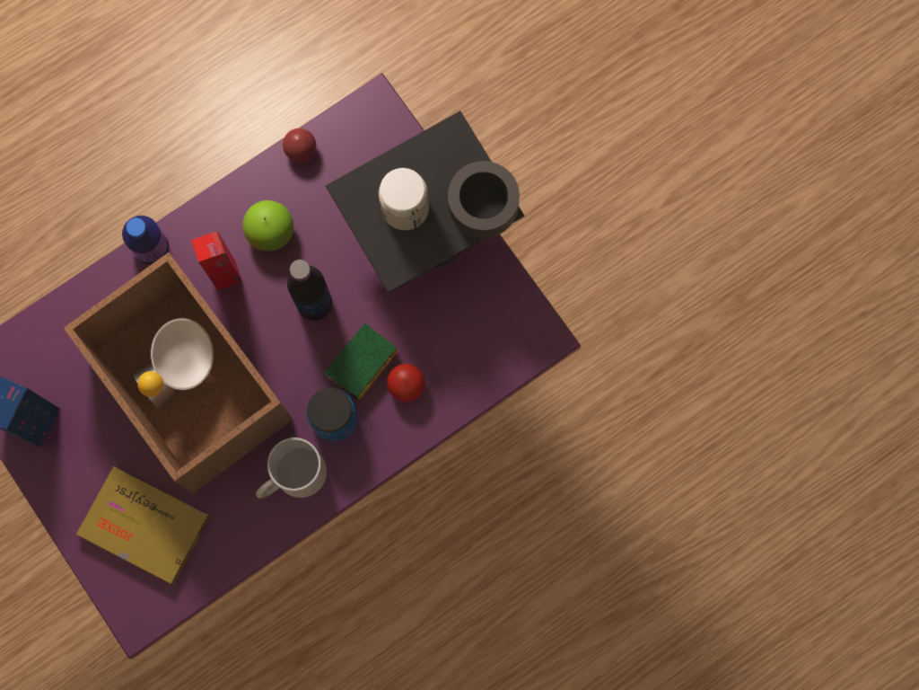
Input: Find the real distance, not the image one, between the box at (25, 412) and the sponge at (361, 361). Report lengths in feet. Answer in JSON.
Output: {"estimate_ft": 1.8}
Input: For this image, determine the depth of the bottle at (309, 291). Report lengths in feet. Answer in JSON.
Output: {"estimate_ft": 8.2}
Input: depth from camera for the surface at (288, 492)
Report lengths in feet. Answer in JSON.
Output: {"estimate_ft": 8.3}
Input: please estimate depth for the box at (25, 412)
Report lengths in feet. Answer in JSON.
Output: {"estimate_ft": 8.1}
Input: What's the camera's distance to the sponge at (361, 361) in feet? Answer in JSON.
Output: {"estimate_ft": 8.5}
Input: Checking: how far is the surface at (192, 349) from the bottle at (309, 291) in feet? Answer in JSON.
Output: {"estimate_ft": 0.8}
